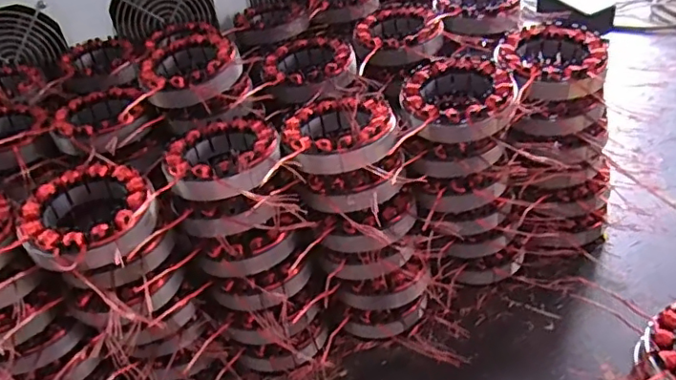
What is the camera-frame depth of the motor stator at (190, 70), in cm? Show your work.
Edge pixels: (142, 87), (235, 45)
Physical span across the line of sight: about 8.9 cm
Apparent span = sqrt((235 - 142)^2 + (87 - 45)^2) = 102 px
Focal length: about 560 px
Depth = focal length * physical span / apparent span = 560 * 8.9 / 102 = 48.9 cm
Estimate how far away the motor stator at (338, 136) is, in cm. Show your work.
Edge pixels: (281, 141), (396, 131)
Physical span across the line of sight: about 8.8 cm
Apparent span = sqrt((396 - 281)^2 + (141 - 131)^2) = 115 px
Depth = focal length * physical span / apparent span = 560 * 8.8 / 115 = 42.9 cm
